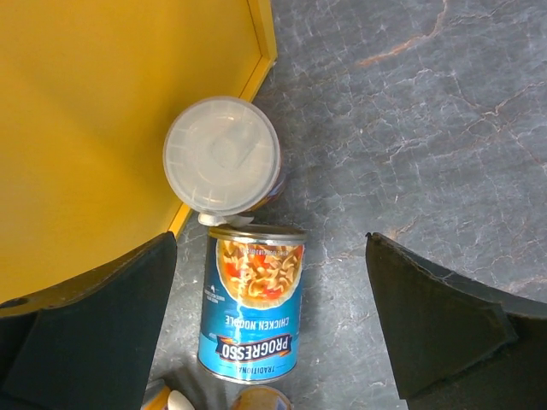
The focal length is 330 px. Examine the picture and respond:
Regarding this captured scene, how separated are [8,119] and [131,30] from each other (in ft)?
0.188

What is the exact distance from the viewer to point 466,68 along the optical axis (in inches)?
12.19

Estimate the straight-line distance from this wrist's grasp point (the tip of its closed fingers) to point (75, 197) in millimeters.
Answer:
91

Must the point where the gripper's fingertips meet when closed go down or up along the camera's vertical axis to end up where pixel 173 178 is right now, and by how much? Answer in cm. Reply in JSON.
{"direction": "up", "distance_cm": 3.2}

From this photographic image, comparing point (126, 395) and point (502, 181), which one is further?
point (502, 181)

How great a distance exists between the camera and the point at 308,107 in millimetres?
321

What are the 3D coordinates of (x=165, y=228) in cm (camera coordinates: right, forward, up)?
(-9.9, 30.6, -2.1)

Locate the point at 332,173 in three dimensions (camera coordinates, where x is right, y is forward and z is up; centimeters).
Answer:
(5.6, 32.0, 3.1)

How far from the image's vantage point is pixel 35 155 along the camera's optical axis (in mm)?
117

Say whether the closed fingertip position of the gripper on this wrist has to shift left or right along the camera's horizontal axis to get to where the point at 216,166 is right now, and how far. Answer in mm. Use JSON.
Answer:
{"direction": "left", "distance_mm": 30}

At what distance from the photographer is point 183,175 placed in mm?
186

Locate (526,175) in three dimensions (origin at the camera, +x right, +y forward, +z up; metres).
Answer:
(0.235, 0.307, 0.028)

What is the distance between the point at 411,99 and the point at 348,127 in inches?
2.55

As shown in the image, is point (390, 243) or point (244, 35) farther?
point (244, 35)

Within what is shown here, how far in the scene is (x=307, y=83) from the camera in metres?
0.321

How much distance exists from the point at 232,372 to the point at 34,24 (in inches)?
9.21

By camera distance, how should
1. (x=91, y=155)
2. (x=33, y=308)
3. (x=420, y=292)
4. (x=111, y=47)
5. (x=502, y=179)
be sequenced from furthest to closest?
(x=502, y=179) → (x=91, y=155) → (x=111, y=47) → (x=420, y=292) → (x=33, y=308)

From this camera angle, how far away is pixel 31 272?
14.9cm

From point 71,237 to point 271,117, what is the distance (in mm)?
213

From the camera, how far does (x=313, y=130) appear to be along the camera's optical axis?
0.321 metres

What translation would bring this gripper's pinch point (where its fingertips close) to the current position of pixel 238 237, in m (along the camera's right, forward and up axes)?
(-0.023, 0.095, -0.006)

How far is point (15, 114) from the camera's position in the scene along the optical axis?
0.102 m

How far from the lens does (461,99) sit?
12.21 inches

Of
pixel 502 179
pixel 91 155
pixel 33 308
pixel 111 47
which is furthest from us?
pixel 502 179

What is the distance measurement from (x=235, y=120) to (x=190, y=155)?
0.031 meters

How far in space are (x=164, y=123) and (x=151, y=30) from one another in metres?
0.063

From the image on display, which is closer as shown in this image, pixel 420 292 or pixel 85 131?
pixel 420 292
